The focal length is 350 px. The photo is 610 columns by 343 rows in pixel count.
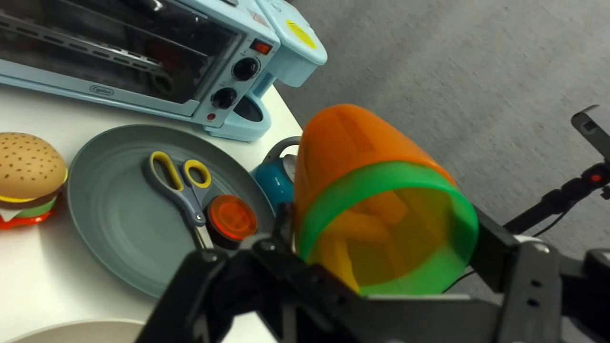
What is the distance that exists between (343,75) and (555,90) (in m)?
0.59

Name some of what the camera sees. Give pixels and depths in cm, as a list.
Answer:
- green cup [386, 183]: 12.8 cm

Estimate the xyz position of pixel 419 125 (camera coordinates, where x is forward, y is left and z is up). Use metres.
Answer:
(1.023, -0.331, 0.137)

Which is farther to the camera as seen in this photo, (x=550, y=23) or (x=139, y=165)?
(x=550, y=23)

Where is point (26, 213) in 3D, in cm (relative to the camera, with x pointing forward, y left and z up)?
(29.0, 23.1, -3.5)

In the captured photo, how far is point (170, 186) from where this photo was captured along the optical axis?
41.7 centimetres

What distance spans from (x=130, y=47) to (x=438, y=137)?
2.653 ft

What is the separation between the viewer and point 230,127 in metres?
0.56

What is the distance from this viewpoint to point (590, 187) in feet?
1.51

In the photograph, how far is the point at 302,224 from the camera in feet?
0.45

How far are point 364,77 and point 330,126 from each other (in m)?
1.00

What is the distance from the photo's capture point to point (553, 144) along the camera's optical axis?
0.82 m

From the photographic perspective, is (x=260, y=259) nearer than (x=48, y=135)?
Yes

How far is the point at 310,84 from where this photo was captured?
1246mm

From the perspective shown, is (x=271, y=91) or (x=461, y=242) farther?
(x=271, y=91)

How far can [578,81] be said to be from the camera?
0.78m

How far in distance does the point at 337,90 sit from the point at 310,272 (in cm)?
113.4

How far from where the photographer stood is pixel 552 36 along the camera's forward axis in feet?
2.64
